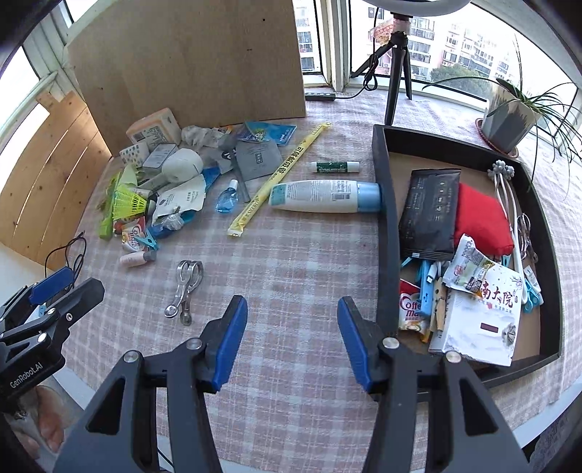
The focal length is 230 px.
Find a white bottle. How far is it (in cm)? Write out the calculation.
Pixel: (320, 196)
Endpoints: (324, 179), (324, 213)
Span in the image = 213 - 179 = 34 px
Physical span ≈ 4.3 cm
Depth = focal length × physical span / span in the image = 230 × 4.3 / 34 = 29.1 cm
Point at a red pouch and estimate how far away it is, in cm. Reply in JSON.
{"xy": [479, 222], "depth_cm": 19.3}
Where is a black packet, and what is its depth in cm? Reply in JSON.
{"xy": [429, 211], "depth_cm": 23.7}
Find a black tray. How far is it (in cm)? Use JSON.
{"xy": [385, 218], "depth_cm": 22.9}
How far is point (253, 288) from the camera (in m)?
0.26
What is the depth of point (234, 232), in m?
0.28
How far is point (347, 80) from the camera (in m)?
0.40
